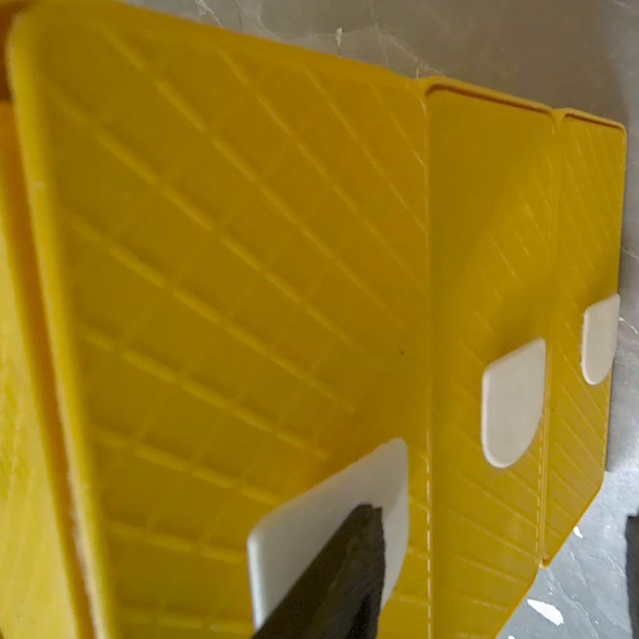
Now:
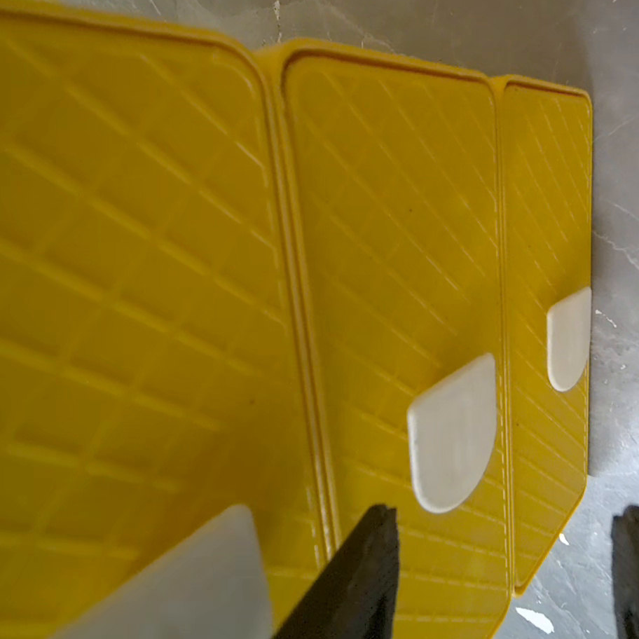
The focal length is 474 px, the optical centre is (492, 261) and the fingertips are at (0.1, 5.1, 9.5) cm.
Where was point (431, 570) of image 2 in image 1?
[483, 522]
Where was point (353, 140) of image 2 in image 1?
[458, 154]
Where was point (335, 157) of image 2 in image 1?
[446, 166]
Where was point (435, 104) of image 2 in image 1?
[515, 130]
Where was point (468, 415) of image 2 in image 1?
[524, 388]
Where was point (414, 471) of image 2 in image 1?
[484, 427]
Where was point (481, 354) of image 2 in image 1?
[536, 338]
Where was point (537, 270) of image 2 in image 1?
[576, 275]
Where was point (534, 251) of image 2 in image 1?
[575, 259]
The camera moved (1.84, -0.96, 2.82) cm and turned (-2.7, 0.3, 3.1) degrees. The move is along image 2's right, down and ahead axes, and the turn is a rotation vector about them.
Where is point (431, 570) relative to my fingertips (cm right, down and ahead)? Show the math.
Match in image 1: (483, 522)
Lens distortion: small
Corrected for the turn = (483, 522) rotated by (2.7, -0.3, -3.1) degrees = (494, 494)
Disparity in y = 494 − 570 = -76 px
Pixels from centre = 494 − 261 = 233 px
Depth = (focal length × move down − pixels from centre × move ahead) / disparity = (474 × (-0.96) − 233 × 2.82) / (-76) = (-455.04 − 657.06) / (-76) = -1112.1 / (-76) = 14.6 cm
Right of the camera ≈ -1.9 cm
Down from the camera ≈ 8.9 cm
Offset = (right, down, depth) − fingertips = (-1.9, 8.9, 14.6) − (0.1, 5.1, 9.5) = (-2.0, 3.8, 5.1) cm
Would closing now pinch that exact spot? no
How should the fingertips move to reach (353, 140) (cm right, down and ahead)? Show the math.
Match in image 1: (458, 154)
Lens distortion: small
Corrected for the turn = (458, 154) rotated by (2.7, -0.3, -3.1) degrees = (449, 132)
Disparity in x = 449 − 353 = 96 px
Pixels from centre = 449 − 492 = -43 px
Depth = (focal length × move right − pixels from centre × move ahead) / disparity = (474 × 1.84 − (-43) × 2.82) / 96 = (872.16 − (-121.26)) / 96 = 993.42 / 96 = 10.3 cm
Right of the camera = (x − centre x) × depth / focal length = (353 − 492) × 10.3 / 474 = -3.0 cm
Down from the camera = (y − centre y) × depth / focal length = (140 − 261) × 10.3 / 474 = -2.6 cm
Offset = (right, down, depth) − fingertips = (-3.0, -2.6, 10.3) − (0.1, 5.1, 9.5) = (-3.1, -7.7, 0.8) cm
Would closing now pinch that exact spot? no
